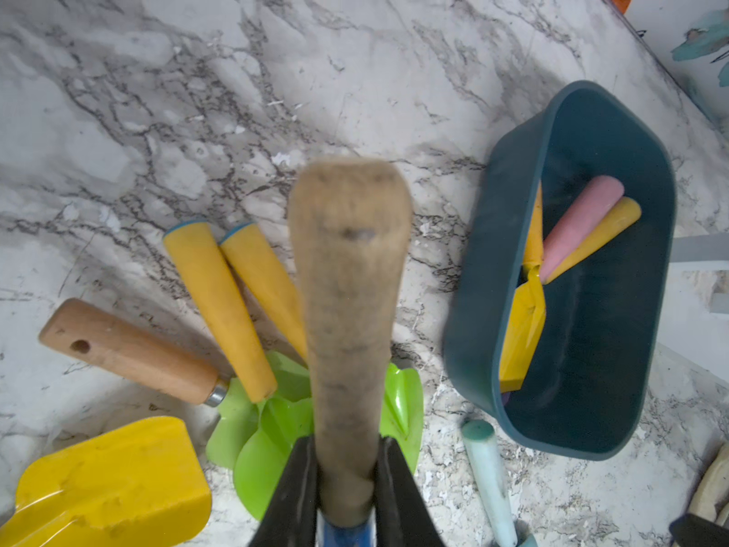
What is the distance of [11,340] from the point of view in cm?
14.4

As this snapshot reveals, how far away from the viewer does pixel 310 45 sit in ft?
0.700

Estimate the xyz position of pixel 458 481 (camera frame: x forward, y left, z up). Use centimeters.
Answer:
(26.6, -7.9, -16.6)

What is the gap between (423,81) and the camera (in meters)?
0.253

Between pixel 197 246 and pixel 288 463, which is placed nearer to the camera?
pixel 288 463

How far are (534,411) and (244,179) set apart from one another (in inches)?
11.84

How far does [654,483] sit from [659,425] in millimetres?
65

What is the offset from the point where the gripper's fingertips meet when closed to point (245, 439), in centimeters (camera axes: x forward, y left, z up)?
(8.3, 6.4, -4.1)

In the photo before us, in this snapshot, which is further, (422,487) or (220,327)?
(422,487)

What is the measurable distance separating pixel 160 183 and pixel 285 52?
11.7 centimetres

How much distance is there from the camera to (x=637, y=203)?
11.63 inches

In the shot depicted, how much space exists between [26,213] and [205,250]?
93mm

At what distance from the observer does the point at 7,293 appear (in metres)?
0.144

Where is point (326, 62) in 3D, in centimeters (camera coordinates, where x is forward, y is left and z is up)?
(21.8, 2.8, 14.0)

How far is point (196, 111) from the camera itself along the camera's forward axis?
0.182 metres

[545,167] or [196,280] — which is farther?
[545,167]

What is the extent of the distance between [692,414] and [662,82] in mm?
394

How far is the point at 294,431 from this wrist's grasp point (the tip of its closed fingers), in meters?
0.091

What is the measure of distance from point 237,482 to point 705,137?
0.651 metres

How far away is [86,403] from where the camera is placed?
6.18 inches

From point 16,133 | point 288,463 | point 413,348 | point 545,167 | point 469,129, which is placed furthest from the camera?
point 545,167

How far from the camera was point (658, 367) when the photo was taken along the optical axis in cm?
39.5

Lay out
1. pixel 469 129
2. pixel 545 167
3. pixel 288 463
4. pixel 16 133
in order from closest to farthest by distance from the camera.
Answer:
pixel 288 463, pixel 16 133, pixel 469 129, pixel 545 167

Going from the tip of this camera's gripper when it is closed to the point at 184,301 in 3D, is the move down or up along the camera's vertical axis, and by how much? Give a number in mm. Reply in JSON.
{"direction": "up", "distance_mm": 36}

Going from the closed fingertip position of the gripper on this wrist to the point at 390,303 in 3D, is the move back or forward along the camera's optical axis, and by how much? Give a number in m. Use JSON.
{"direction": "back", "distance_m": 0.044}

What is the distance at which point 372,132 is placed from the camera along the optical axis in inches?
9.16

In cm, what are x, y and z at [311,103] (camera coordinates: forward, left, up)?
(21.3, 3.7, 11.1)
